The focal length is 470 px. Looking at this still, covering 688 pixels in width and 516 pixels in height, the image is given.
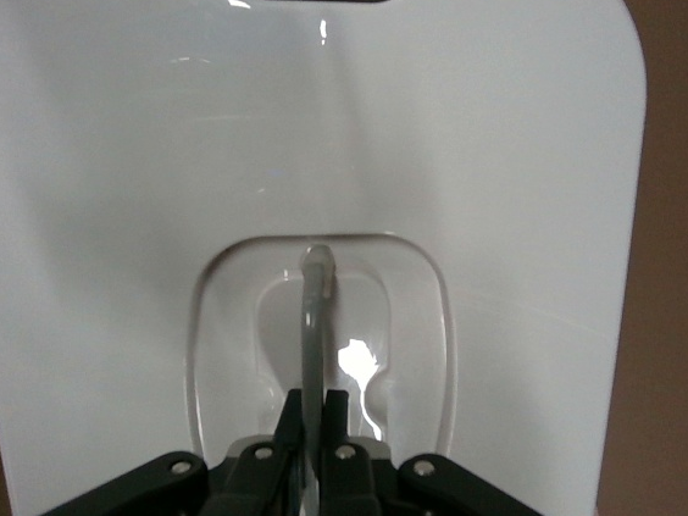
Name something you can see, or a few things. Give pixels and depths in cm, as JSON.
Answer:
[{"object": "lid", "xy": [320, 121], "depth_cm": 16.7}]

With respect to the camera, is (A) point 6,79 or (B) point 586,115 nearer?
(A) point 6,79

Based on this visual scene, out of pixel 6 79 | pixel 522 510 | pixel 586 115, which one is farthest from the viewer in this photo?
pixel 586 115

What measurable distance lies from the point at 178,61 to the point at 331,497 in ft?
0.47

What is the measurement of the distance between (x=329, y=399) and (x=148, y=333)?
7.7 centimetres

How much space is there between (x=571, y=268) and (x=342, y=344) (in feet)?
0.31

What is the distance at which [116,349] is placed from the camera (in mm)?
179

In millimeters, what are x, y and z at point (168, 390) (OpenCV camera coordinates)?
(-68, 52, 184)

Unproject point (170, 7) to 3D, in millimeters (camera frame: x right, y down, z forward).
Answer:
(-57, -82, 154)

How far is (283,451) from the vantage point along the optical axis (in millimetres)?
121

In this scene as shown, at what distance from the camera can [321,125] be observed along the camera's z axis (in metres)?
0.17

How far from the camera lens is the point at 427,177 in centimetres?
17.6

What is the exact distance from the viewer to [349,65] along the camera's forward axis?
6.41 inches

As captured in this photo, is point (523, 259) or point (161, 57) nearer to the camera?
point (161, 57)

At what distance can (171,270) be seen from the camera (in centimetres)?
17.6

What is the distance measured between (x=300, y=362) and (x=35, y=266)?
0.10 meters

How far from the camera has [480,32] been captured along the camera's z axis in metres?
0.17

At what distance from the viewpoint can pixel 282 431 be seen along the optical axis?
0.438 feet
